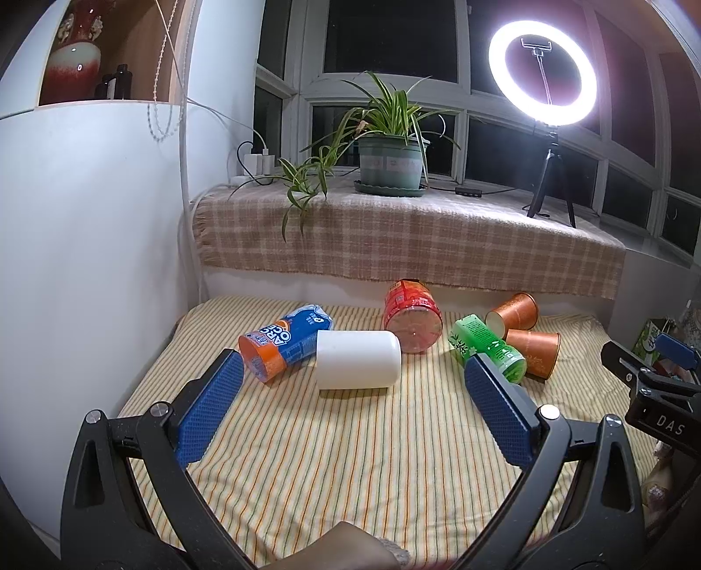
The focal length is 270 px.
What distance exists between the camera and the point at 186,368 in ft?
1.046

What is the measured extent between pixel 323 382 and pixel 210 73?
2.070 feet

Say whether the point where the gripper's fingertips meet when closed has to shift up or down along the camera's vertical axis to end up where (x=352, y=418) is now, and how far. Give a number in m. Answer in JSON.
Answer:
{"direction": "down", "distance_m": 0.125}

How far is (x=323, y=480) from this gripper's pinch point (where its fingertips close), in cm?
17.7

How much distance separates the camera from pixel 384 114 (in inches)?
17.67

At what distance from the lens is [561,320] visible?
439mm

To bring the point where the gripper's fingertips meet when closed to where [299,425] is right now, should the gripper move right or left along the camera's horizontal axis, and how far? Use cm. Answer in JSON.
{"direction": "left", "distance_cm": 5.7}

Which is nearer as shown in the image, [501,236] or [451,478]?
[451,478]

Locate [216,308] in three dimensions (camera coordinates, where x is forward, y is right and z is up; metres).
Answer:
(0.471, -0.259, -0.059)

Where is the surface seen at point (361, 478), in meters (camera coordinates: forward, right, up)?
(0.208, 0.010, -0.193)

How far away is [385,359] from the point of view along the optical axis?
29.3 cm

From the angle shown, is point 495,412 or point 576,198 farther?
point 576,198

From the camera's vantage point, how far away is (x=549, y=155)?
41.1 centimetres

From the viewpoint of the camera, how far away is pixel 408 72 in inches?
35.79

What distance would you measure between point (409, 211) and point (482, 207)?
18.5 centimetres

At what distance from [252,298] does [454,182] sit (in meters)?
0.982

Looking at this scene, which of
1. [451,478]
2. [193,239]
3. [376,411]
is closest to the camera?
[451,478]

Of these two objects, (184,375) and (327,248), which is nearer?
(184,375)

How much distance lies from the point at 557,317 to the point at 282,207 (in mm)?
591

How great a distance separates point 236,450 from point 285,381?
0.386ft

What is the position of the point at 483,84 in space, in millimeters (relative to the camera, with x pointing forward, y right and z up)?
(852, 584, 853)

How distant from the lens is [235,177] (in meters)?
0.582

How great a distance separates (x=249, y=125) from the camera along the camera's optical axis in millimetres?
619

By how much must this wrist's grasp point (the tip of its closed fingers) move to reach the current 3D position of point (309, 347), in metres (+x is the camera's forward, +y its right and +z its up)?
(0.211, -0.054, -0.056)

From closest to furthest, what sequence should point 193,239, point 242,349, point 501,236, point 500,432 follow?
point 500,432 → point 242,349 → point 501,236 → point 193,239

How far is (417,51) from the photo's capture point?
0.853 metres

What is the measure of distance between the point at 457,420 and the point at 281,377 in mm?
229
